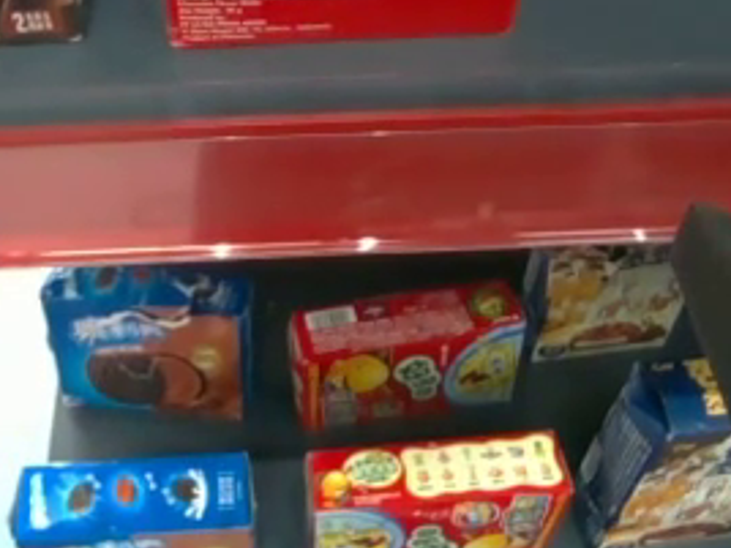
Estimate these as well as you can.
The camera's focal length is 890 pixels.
* **deeper of point (424, 284) and point (385, 88):** Point (424, 284)
* **camera-to-point (347, 143) distance:** 9.1 inches
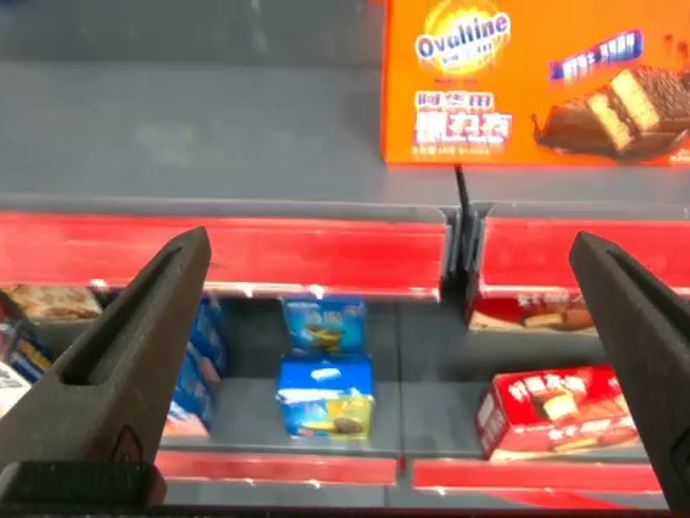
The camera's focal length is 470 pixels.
* **deeper of point (375, 400) and point (339, 363):** Point (375, 400)
* **camera-to-point (68, 42) distance:** 14.3 inches
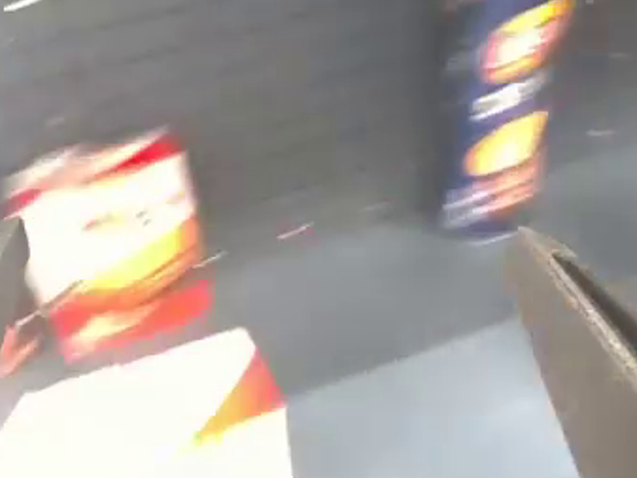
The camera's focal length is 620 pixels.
* **deeper of point (454, 138) and point (482, 475):** Point (454, 138)
* **camera-to-point (437, 214) distance:** 22.0 inches
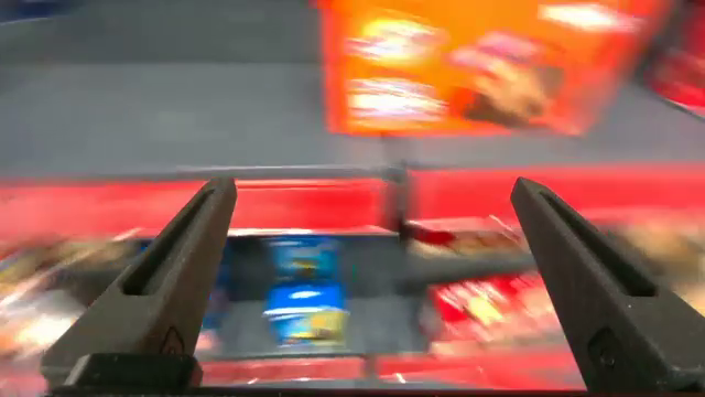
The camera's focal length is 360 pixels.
* **deeper of point (30, 28) and point (357, 366):** Point (357, 366)
* **camera-to-point (368, 192) distance:** 9.8 inches
